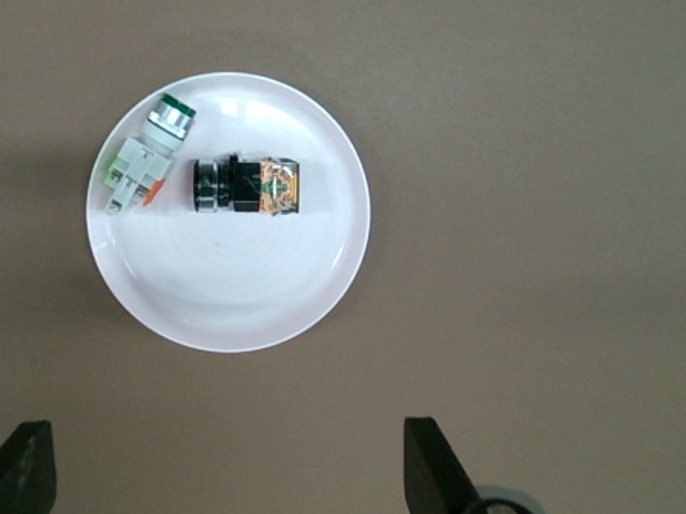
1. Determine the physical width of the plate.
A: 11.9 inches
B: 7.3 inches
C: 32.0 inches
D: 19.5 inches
B
